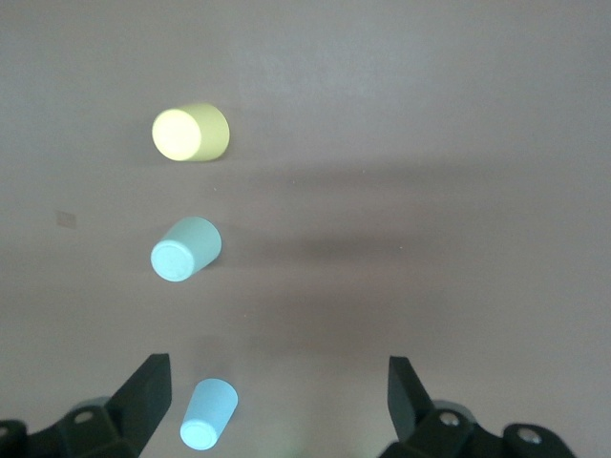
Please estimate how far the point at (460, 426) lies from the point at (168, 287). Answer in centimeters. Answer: 53.2 centimeters.
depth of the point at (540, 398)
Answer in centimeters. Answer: 56.4 centimeters.
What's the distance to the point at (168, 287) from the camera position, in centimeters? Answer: 56.6 centimeters.
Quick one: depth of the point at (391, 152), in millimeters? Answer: 478 millimeters.
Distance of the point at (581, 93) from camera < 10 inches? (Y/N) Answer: N.
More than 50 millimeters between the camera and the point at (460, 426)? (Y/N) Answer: Y.
